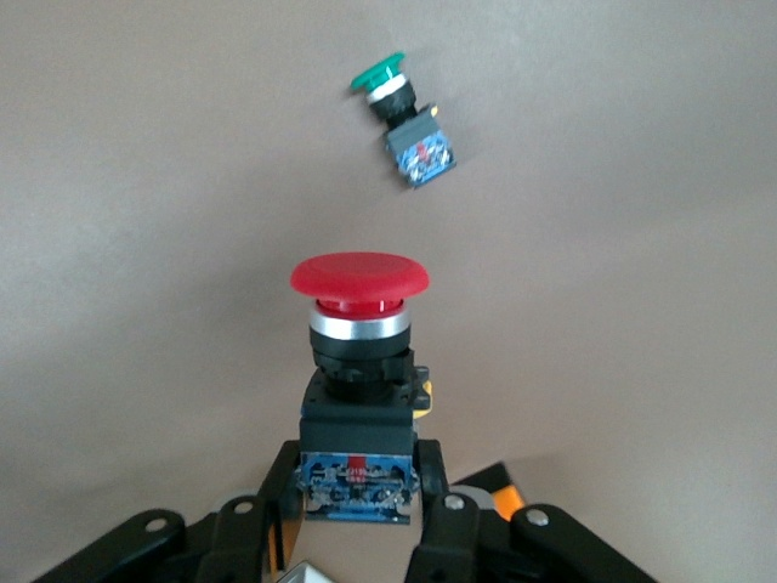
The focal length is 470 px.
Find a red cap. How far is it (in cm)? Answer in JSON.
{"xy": [355, 286], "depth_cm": 12.9}
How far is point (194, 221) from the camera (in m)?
0.34
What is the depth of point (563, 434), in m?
0.41
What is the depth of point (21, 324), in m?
0.36
